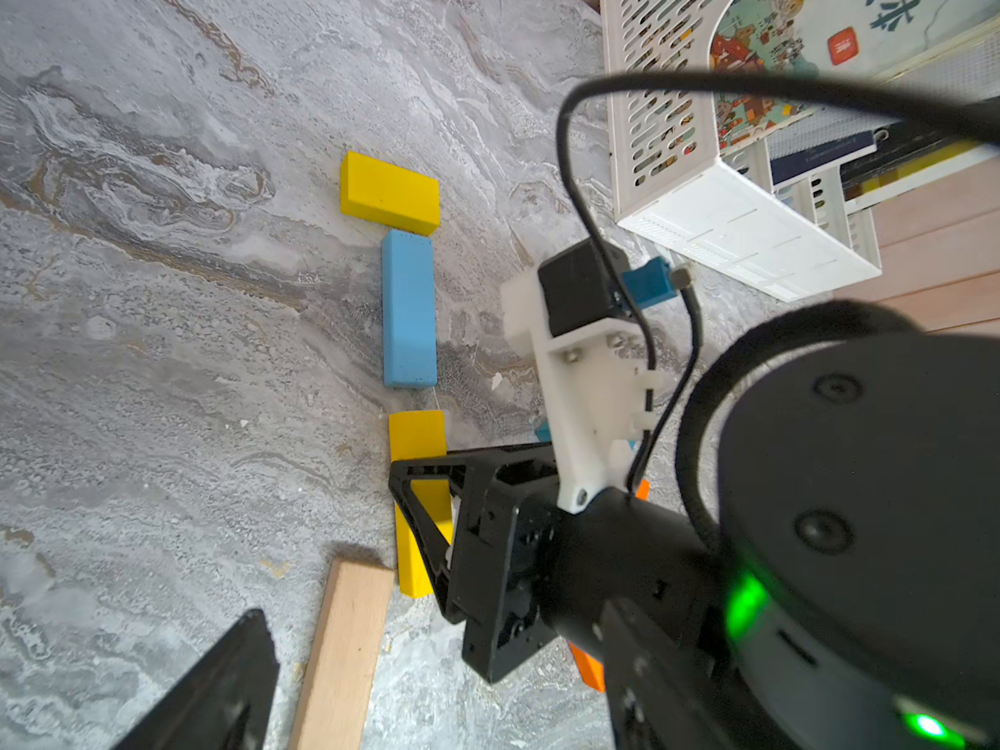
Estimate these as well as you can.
Operator: Estimate how much forward motion is left before the fingertips come level with the blue block at x=409, y=312. In inches, please.
Robot: 6.8 inches.
Operator: Estimate how much forward motion is left before the fingertips come level with the yellow block at x=388, y=195. In inches, please.
Robot: 8.2 inches.
Operator: wrist cam says up or down from the tool axis for the yellow block at x=388, y=195?
Robot: Up.
